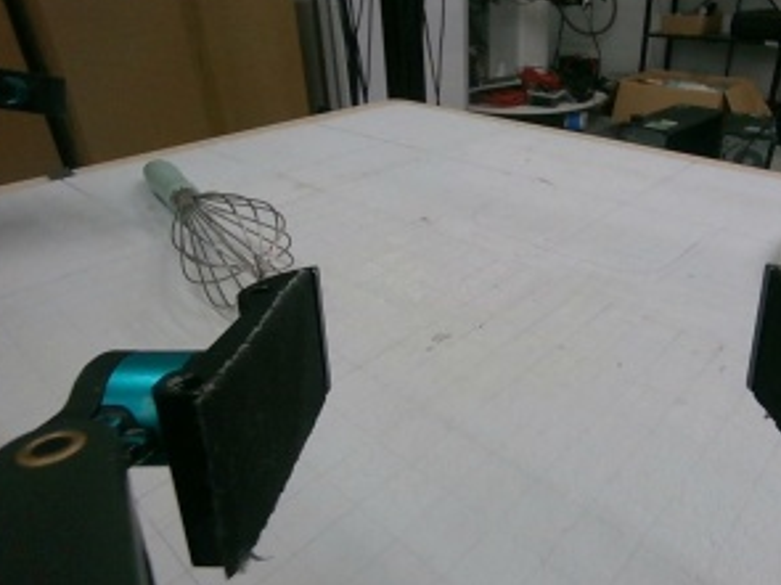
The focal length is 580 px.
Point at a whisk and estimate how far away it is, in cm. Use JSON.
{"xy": [231, 239], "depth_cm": 37.6}
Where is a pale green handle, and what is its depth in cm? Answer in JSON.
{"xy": [165, 178], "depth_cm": 43.8}
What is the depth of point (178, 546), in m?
0.18
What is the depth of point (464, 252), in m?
0.35
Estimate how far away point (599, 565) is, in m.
0.17
